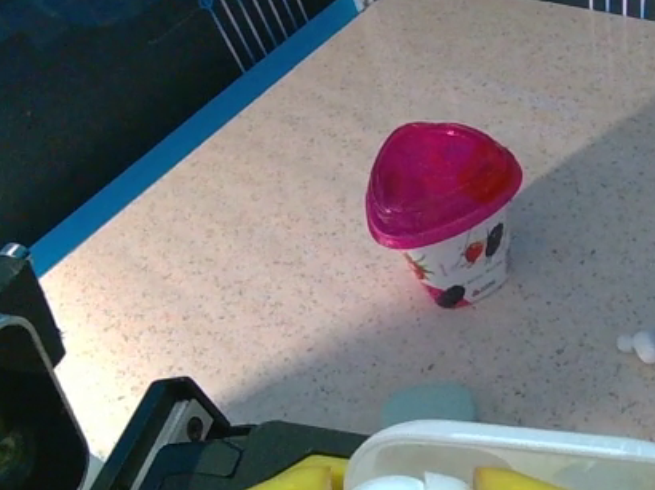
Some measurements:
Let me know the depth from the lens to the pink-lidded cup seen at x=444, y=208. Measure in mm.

Approximately 367 millimetres

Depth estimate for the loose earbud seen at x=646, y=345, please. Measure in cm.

Approximately 35.7 centimetres

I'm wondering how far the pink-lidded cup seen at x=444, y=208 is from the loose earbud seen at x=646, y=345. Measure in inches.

Approximately 5.8 inches

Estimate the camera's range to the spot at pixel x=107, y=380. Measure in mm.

Approximately 518 millimetres

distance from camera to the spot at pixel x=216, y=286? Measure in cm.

Approximately 54.5 centimetres

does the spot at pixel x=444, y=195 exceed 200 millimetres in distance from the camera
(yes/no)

Yes

